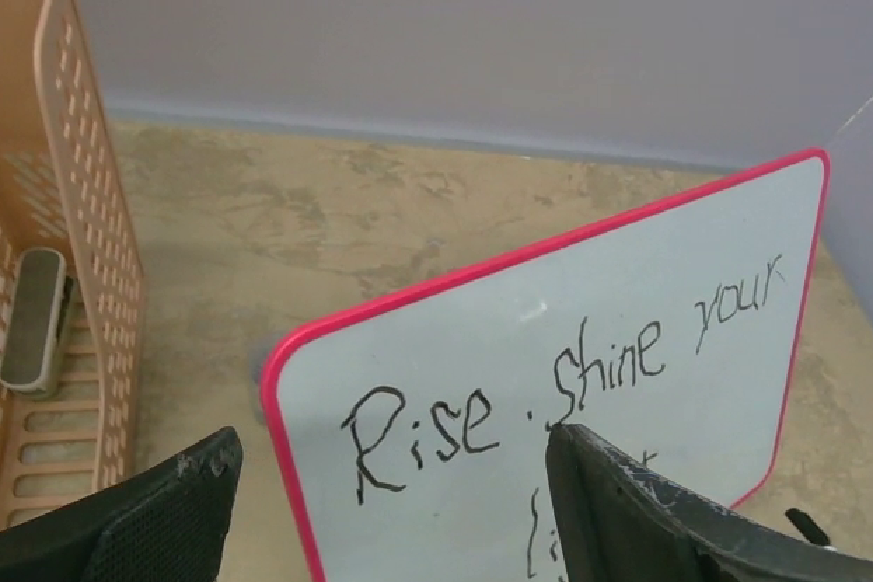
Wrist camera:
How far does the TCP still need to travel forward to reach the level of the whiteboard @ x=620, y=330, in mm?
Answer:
152 mm forward.
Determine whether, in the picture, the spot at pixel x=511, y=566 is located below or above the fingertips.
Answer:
The spot at pixel x=511, y=566 appears below the fingertips in the picture.
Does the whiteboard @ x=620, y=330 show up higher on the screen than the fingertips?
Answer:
Yes.
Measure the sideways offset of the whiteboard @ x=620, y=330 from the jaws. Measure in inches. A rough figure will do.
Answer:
4 in right, more or less.
